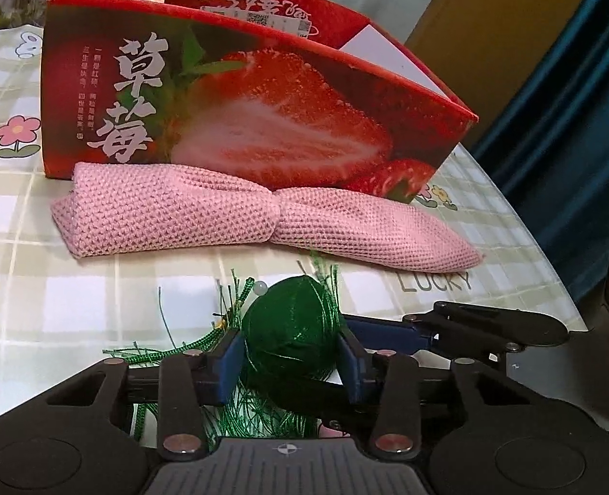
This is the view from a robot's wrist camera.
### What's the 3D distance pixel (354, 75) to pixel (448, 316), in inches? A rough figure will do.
Somewhere around 6 in.

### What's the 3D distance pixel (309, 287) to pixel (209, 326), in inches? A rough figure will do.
Somewhere around 3 in.

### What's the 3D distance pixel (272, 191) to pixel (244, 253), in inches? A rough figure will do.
Somewhere around 2 in.

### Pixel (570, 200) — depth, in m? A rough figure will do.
0.62 m.

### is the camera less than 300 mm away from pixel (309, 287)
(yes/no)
Yes.

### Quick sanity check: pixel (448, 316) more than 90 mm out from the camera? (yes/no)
Yes.

